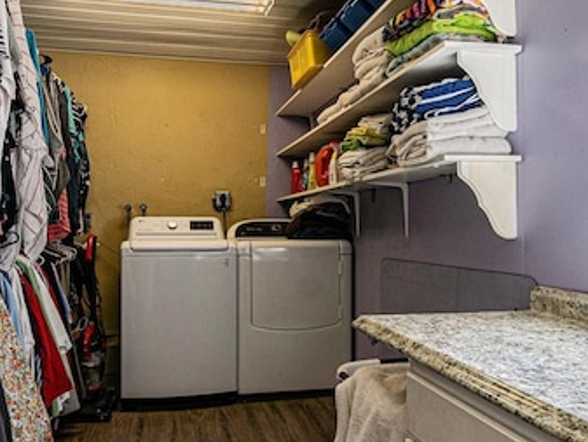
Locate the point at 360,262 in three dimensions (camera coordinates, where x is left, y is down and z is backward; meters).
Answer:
(-0.40, 0.26, -3.21)

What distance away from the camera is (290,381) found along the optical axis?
3.18 m

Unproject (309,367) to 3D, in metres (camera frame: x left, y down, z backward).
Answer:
(-0.09, 0.93, -3.22)

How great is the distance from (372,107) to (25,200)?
1470mm

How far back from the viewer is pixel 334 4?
296 cm

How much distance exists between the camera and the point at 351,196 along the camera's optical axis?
130 inches

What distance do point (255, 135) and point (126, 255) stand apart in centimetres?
144

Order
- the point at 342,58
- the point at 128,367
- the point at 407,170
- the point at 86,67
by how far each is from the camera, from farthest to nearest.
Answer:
the point at 86,67, the point at 128,367, the point at 342,58, the point at 407,170

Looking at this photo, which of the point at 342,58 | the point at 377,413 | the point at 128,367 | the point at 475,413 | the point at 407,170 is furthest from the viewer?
the point at 128,367

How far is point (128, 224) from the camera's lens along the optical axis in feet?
12.0

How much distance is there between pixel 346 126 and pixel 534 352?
1993mm

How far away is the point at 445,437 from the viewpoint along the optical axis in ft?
3.27

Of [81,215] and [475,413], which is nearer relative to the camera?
[475,413]

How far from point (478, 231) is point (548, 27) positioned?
2.14 ft

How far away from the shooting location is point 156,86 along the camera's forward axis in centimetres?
372

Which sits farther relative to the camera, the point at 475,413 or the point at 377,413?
the point at 377,413

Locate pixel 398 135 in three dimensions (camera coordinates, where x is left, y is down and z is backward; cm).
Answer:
(-36, -29, -184)

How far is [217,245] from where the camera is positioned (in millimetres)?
3115

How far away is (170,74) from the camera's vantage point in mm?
3749

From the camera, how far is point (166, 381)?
2964mm

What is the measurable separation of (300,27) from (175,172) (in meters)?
1.32

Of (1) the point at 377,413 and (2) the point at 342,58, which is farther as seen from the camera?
(2) the point at 342,58

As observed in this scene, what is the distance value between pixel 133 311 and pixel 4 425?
1.52 meters
